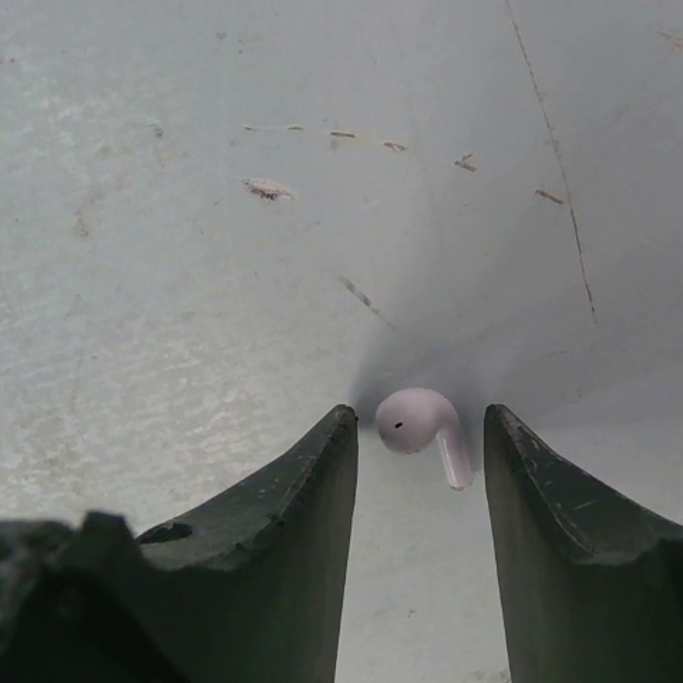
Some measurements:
the white earbud located at <417, 416> depth (from camera) - 6 inches.
